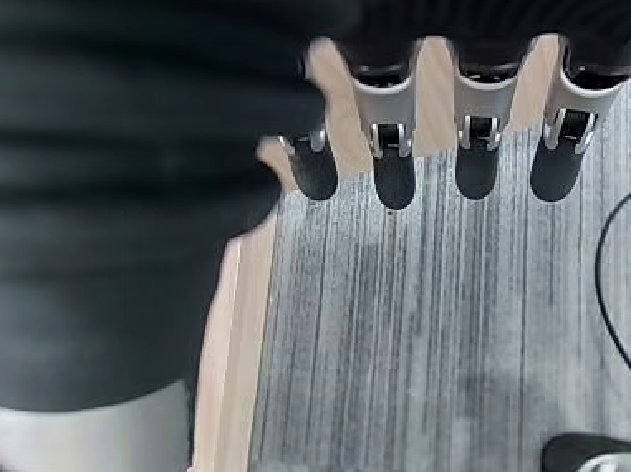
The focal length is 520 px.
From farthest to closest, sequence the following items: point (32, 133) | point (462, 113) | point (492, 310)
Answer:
point (492, 310) → point (462, 113) → point (32, 133)

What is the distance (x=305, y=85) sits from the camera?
6.6 centimetres

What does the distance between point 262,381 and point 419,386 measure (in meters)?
0.213

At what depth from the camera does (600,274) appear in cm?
55.8

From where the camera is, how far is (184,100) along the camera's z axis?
2.07 inches

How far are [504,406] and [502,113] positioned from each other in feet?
1.575

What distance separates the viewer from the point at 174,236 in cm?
5.6

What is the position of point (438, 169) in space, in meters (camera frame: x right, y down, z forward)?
(0.157, -0.085, 0.681)

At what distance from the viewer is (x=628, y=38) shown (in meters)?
0.090

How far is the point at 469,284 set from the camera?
2.017 feet

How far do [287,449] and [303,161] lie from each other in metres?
0.563

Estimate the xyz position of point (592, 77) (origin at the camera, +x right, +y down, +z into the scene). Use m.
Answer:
(0.061, -0.035, 0.118)

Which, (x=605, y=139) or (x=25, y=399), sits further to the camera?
(x=605, y=139)

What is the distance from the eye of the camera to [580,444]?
19.55 inches

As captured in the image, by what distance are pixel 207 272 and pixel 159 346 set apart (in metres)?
0.010

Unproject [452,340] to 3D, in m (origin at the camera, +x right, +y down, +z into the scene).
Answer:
(0.162, 0.123, 0.600)

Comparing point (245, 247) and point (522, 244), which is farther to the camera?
point (245, 247)

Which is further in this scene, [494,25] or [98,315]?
[494,25]

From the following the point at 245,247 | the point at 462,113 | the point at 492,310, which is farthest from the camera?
the point at 245,247

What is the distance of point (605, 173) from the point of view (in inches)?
23.39

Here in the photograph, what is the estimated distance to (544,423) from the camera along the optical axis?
52.8 centimetres

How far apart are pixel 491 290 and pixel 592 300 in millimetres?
111

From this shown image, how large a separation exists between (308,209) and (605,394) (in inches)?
17.26
